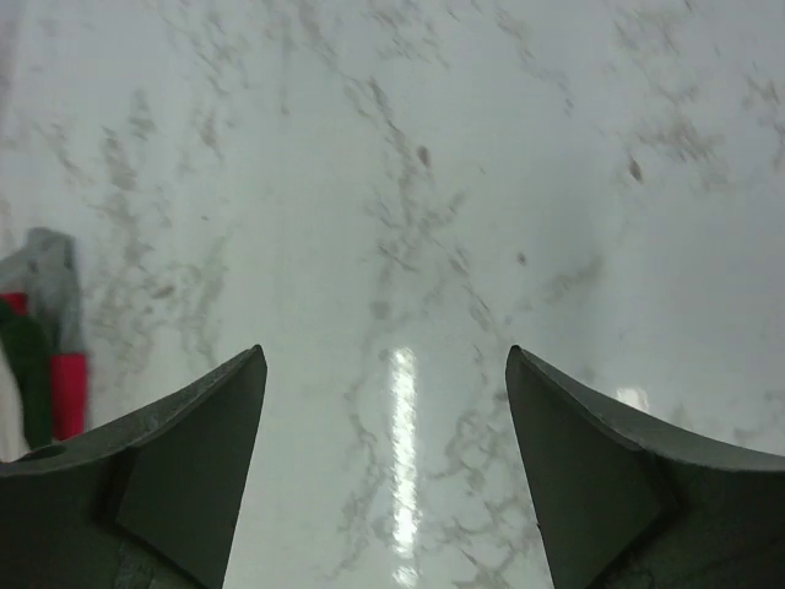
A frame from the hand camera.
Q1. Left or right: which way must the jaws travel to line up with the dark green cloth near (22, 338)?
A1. left

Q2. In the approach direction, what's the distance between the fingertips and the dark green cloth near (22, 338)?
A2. 14.1 centimetres

